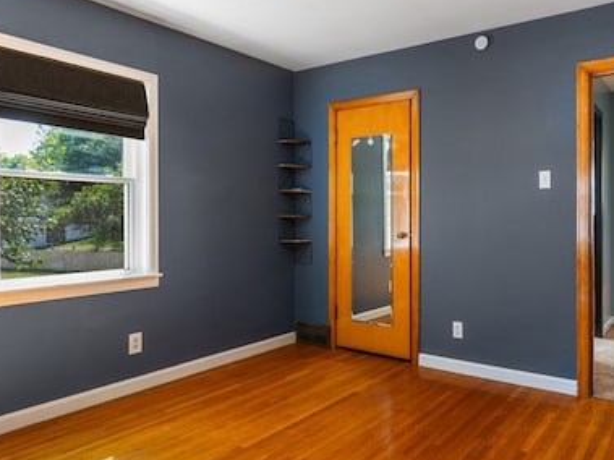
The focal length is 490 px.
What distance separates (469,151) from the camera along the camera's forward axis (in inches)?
140

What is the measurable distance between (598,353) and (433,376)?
162cm

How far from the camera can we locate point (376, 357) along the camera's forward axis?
4050mm

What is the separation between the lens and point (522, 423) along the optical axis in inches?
105

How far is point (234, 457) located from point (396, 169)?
2458 mm

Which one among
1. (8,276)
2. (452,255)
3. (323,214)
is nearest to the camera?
(8,276)

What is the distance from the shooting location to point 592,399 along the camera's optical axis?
2974 mm

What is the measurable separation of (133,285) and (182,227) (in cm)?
55

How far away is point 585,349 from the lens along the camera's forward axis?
3.01 m

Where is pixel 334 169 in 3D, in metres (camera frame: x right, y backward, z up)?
(0.26, -4.35, 0.54)

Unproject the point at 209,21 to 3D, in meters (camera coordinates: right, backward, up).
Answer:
(-0.66, -3.45, 1.44)

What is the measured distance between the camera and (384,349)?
4.05 metres

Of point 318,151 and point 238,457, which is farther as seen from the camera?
point 318,151

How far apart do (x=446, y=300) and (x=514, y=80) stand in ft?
5.48

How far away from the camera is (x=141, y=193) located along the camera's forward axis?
350 centimetres

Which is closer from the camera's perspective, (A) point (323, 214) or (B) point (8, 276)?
(B) point (8, 276)

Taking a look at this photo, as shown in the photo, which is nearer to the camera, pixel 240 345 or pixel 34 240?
pixel 34 240

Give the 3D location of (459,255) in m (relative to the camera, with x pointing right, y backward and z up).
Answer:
(1.15, -3.60, -0.19)

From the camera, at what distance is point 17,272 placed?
296cm

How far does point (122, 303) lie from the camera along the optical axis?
132 inches

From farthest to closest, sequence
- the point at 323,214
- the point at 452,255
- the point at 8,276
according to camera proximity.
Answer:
the point at 323,214
the point at 452,255
the point at 8,276

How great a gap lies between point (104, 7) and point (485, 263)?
3061 millimetres

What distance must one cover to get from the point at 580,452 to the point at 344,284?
2334 mm
